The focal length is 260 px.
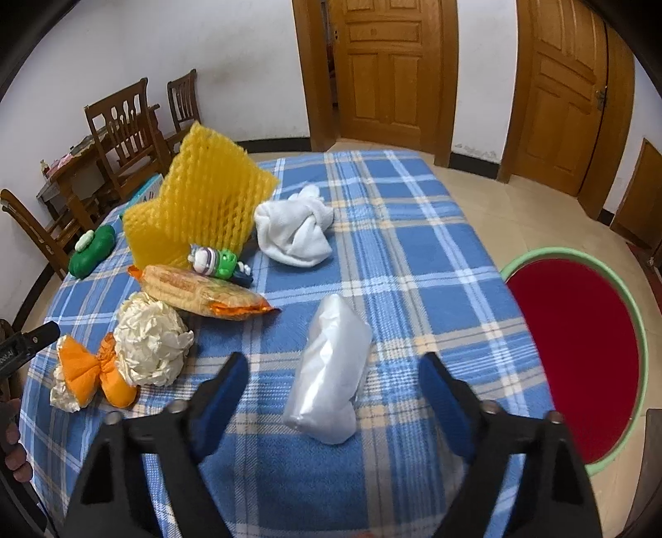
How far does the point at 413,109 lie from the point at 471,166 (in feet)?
1.875

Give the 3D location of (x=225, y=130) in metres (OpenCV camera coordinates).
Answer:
(-0.908, -1.344, 1.727)

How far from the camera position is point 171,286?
13.4 cm

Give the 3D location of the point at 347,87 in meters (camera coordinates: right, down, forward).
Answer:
(0.118, -1.506, 1.481)

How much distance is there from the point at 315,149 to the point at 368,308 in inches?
72.97

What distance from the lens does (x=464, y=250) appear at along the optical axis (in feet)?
0.608

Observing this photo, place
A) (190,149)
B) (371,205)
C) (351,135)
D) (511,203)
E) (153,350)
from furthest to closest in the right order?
(351,135), (511,203), (371,205), (190,149), (153,350)

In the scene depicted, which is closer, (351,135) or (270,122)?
(270,122)

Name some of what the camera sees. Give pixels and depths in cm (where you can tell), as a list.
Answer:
- red basin (579, 360)
- crumpled clear plastic bag (331, 373)
- blue plaid table (414, 232): 20.4 cm
- white cloth (296, 232): 17.4 cm
- small toy (215, 261): 15.7 cm
- snack wrapper (203, 292): 12.8 cm

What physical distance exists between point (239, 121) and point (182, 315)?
210.5 centimetres

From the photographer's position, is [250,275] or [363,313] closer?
[363,313]

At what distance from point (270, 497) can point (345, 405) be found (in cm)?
6.6

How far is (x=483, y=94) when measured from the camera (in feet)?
3.134

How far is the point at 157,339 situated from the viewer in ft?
0.372

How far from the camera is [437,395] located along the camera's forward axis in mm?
87

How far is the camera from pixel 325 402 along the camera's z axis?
96 mm

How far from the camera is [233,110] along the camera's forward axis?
1559 millimetres

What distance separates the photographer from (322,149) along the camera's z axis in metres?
1.686
